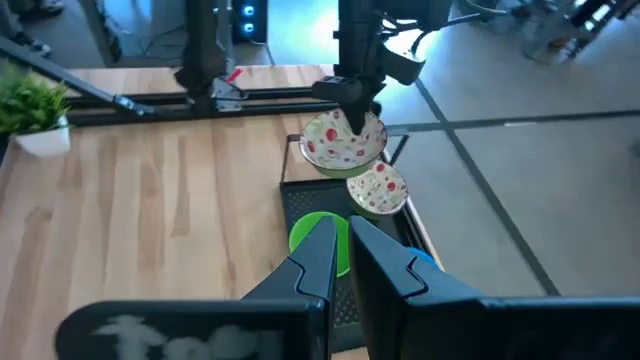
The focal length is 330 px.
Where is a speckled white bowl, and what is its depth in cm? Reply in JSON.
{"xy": [378, 191], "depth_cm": 66.3}
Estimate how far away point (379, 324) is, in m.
0.076
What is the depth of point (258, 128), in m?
0.752
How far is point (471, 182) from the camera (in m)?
1.928
